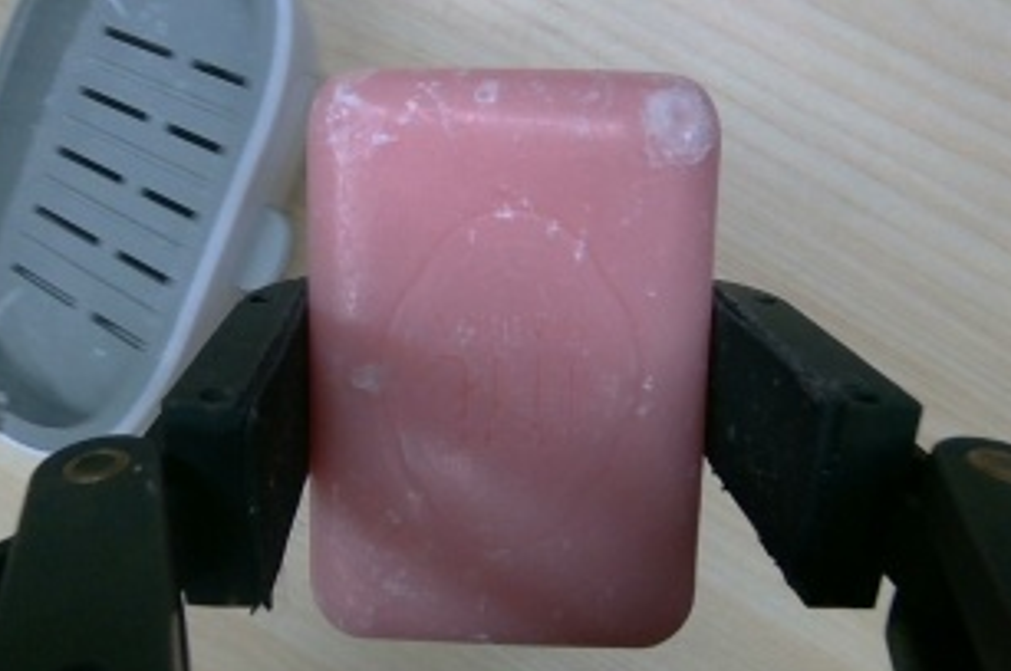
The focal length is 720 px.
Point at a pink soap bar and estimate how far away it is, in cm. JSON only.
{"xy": [515, 185], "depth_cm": 8.5}
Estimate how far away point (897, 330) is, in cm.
19.4
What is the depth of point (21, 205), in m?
0.182
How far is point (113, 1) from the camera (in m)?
0.178
